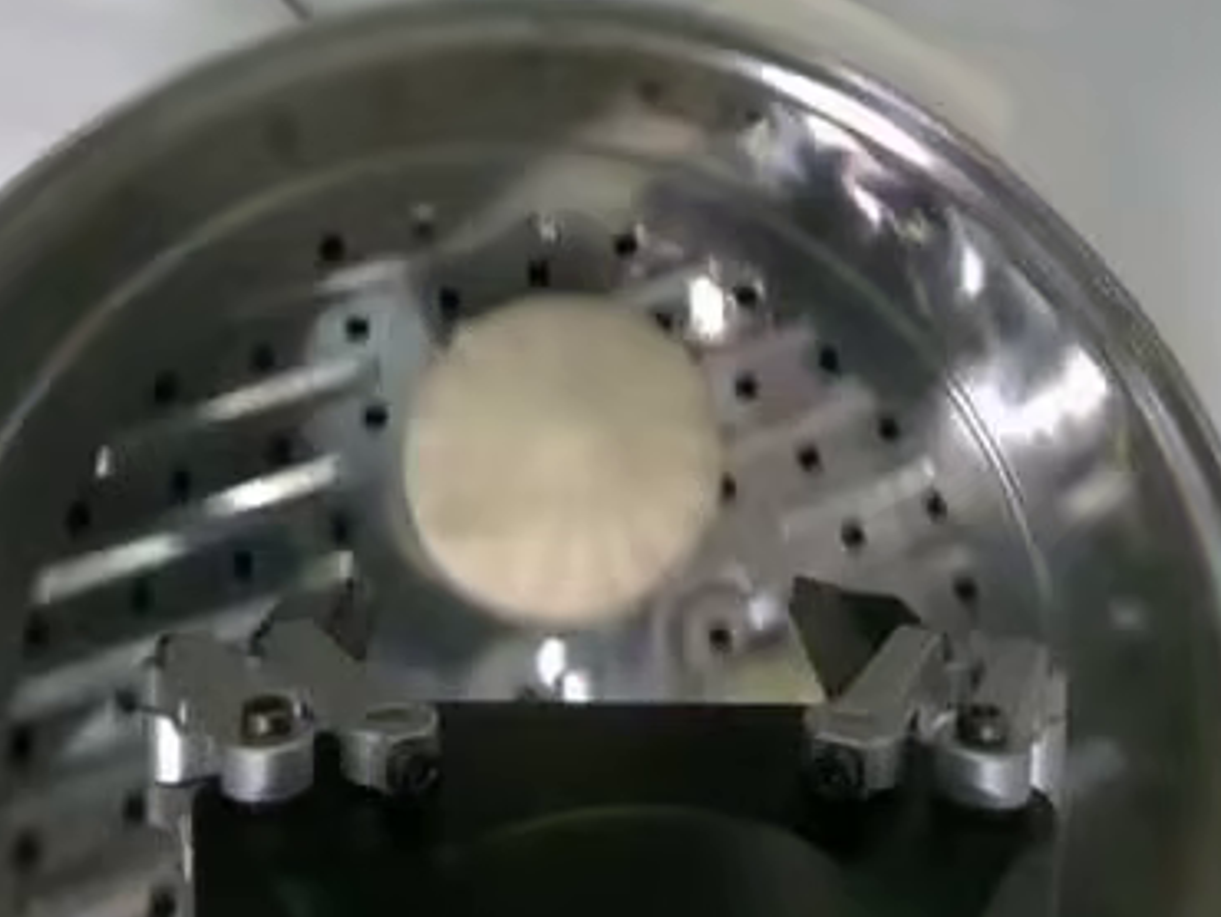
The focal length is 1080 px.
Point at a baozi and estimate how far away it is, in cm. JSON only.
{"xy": [559, 463], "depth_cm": 24.4}
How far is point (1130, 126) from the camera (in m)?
0.486
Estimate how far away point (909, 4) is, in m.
0.480
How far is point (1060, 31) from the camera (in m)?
0.489
